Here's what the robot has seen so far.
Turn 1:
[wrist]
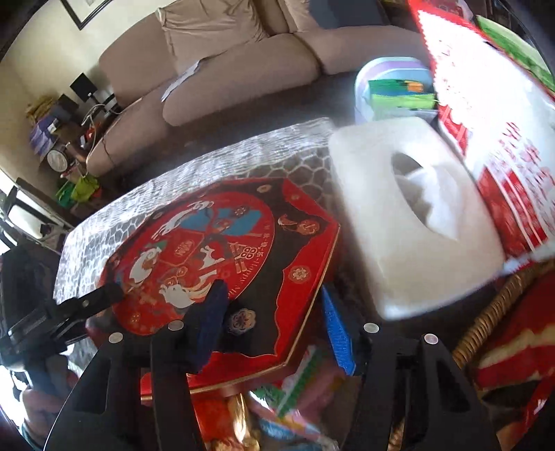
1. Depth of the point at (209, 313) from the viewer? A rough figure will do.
92 millimetres.
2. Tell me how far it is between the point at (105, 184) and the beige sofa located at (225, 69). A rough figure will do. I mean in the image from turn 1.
943 millimetres.
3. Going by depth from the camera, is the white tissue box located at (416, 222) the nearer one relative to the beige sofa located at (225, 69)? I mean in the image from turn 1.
Yes.
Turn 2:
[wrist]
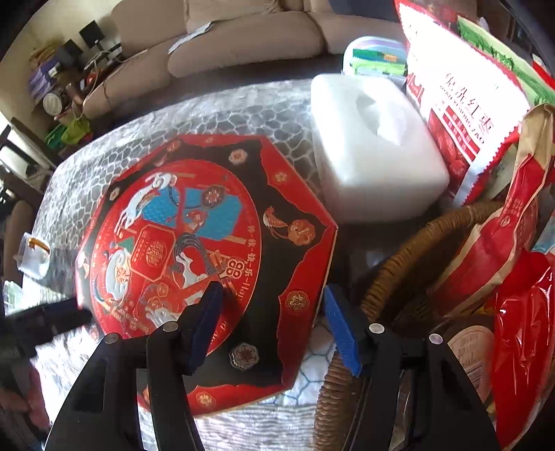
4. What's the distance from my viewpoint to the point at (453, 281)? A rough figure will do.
131 millimetres.
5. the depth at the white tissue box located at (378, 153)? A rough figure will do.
149 millimetres.
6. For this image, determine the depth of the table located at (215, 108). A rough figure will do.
343 millimetres.
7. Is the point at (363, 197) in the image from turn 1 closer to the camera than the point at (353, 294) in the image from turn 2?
Yes.
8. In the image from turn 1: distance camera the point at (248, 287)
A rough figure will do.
132 millimetres.
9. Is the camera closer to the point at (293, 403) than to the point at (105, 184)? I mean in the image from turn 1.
Yes.
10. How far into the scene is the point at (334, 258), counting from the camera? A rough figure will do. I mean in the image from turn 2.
216 millimetres.
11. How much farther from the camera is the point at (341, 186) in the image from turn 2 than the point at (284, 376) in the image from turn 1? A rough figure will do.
57 millimetres.
